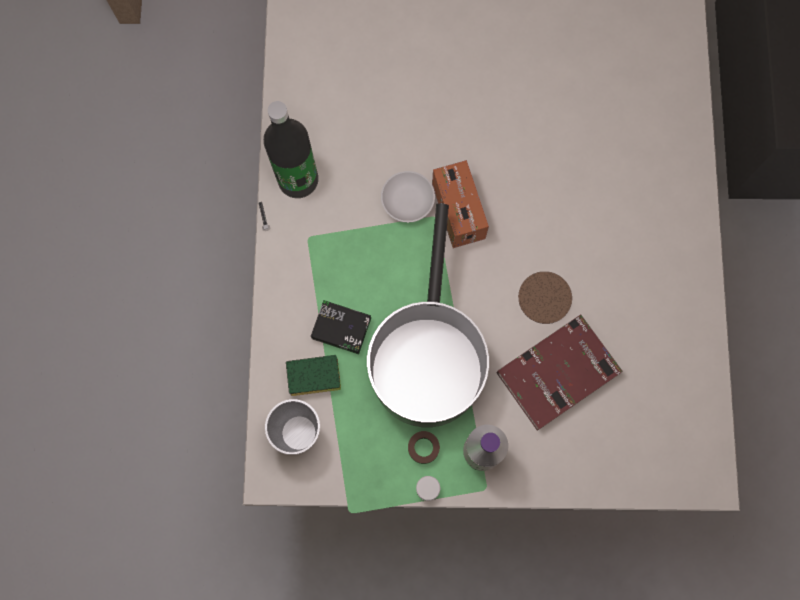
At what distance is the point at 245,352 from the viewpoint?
7.916ft

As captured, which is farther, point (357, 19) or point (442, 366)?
point (357, 19)

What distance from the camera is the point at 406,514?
7.608 ft

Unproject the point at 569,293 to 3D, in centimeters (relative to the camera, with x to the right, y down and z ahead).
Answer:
(30.3, -1.2, 175.0)

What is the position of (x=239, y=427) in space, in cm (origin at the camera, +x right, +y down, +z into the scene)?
(-38.8, 30.8, 237.0)

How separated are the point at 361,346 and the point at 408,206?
0.897 feet

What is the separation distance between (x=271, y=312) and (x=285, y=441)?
0.232 meters

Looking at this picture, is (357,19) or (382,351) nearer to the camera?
(382,351)

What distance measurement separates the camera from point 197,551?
7.552 feet

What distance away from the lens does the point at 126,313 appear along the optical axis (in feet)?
7.998

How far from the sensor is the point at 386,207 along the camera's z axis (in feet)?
5.821

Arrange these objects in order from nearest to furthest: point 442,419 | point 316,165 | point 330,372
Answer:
point 442,419
point 330,372
point 316,165

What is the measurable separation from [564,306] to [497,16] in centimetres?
58.4

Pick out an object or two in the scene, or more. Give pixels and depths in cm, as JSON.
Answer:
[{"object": "cylinder", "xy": [428, 488], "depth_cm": 165.3}, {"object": "coaster", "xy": [545, 297], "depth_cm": 174.9}]

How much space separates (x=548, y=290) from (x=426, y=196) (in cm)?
28.0

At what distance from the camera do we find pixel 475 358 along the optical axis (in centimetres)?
172.3

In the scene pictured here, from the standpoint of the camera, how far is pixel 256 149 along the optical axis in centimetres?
253.8

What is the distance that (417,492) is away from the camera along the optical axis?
1.651m
